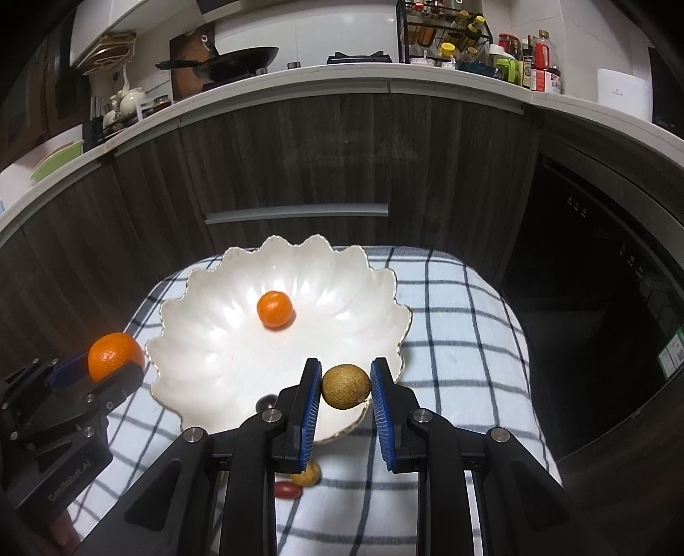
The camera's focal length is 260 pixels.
Find which of the red fruit at column 287, row 490 and the spot at pixel column 226, row 286 lies farther from the camera. Answer: spot at pixel column 226, row 286
I'd like the distance from the camera to the white scalloped bowl at column 214, row 351. (Unit: metres) Number only. Answer: 0.293
What's the camera depth reading for the blue-checked cloth at column 462, row 342? (Unit: metres) Number only. Answer: 0.288
What's the depth to the small brown round fruit at column 345, row 386? (Unit: metres) Number only. Answer: 0.109
From the camera, how far is the spot at pixel column 236, row 498? (Unit: metres) Number only. Answer: 0.042
